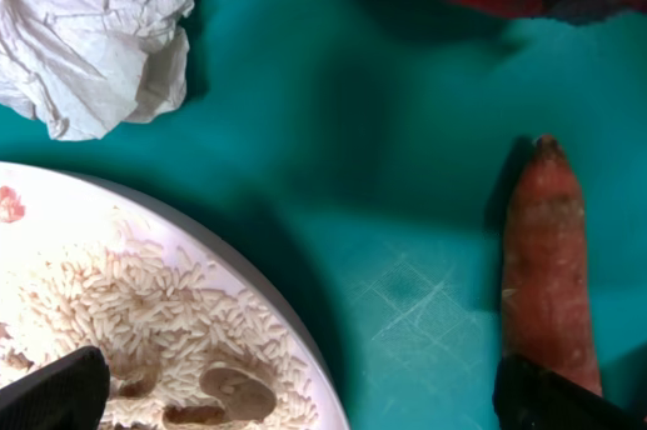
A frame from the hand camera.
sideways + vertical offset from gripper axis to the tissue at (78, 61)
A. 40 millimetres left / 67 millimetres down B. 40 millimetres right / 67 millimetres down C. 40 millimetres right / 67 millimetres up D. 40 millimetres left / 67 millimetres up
D. 40 millimetres left / 67 millimetres up

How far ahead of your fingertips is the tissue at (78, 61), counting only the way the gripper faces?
9 millimetres.

